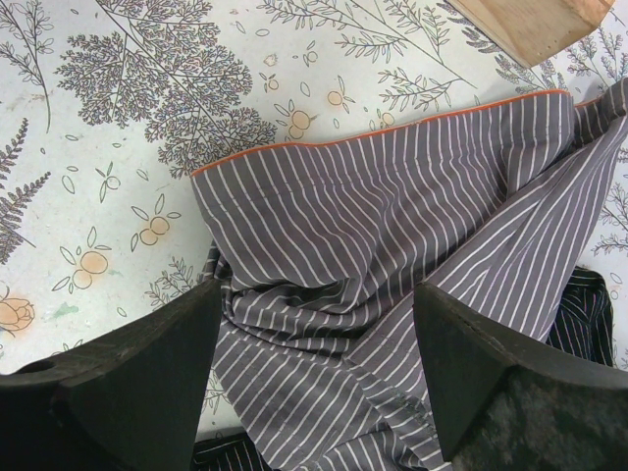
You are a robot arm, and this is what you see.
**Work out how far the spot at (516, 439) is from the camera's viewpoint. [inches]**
2.8 inches

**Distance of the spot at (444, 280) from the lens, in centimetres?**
21.1 centimetres

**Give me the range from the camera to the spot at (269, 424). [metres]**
0.210 metres

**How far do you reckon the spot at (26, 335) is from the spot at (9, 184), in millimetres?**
74 millimetres

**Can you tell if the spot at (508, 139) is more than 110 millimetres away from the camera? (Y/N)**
Y

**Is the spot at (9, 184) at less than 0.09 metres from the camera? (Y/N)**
N

